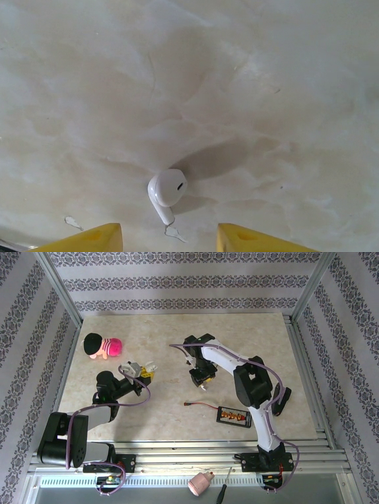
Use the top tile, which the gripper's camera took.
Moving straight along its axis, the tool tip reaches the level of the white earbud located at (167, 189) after 0.019 meters.
